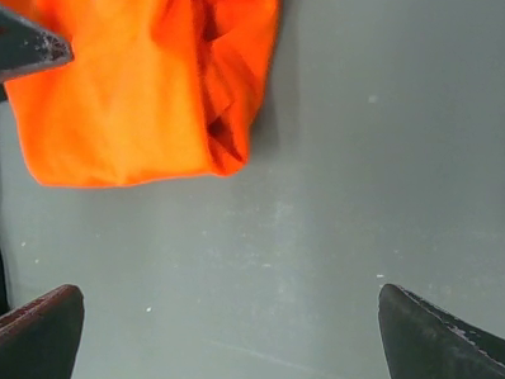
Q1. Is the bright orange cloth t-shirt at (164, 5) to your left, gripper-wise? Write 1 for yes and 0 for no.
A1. 1

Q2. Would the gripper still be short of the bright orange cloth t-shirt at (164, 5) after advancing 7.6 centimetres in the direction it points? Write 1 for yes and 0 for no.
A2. 1

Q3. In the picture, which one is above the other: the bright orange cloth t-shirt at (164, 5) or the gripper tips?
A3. the bright orange cloth t-shirt at (164, 5)

